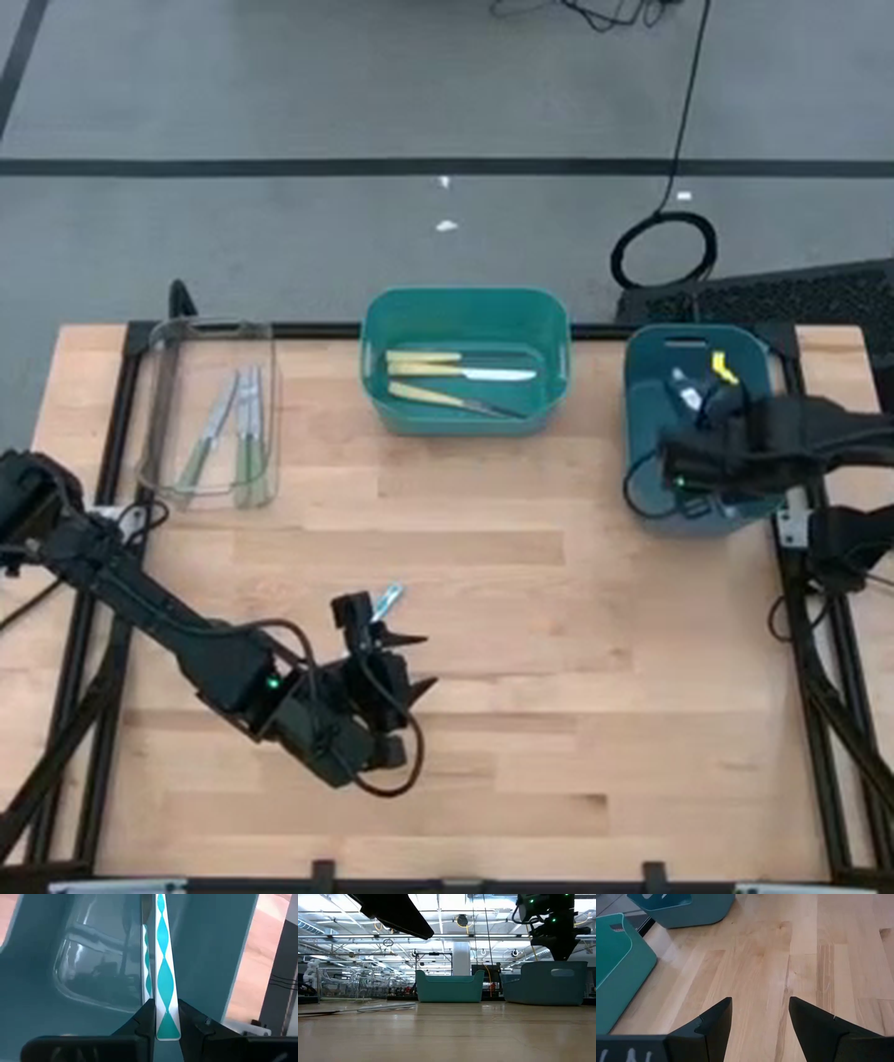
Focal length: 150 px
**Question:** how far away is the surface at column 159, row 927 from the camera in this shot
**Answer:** Around 10.8 cm

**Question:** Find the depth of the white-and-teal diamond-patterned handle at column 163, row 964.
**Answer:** Around 9.9 cm

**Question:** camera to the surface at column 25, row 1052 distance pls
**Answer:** Around 3.6 cm

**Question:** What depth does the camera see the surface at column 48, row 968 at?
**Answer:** Around 18.0 cm

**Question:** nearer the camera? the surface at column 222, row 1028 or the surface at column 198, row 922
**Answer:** The surface at column 222, row 1028

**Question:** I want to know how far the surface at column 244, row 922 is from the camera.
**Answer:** Around 14.0 cm

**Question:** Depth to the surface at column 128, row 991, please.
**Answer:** Around 21.9 cm

